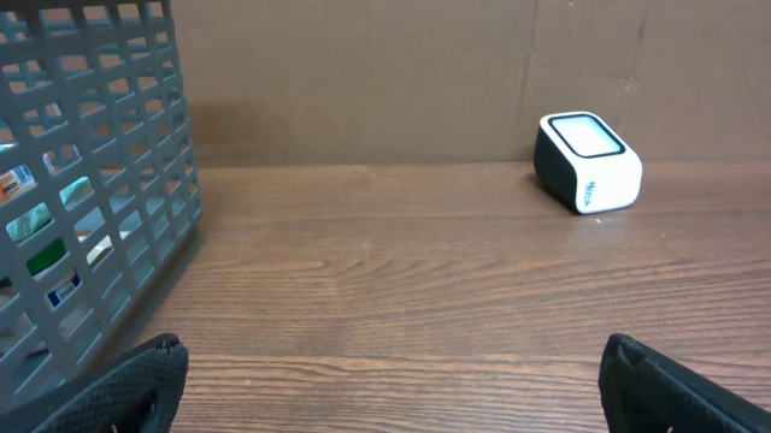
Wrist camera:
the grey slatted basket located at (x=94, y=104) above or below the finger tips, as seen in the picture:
above
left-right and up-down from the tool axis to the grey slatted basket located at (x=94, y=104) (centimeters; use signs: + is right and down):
-19, -3
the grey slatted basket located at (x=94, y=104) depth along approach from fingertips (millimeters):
188
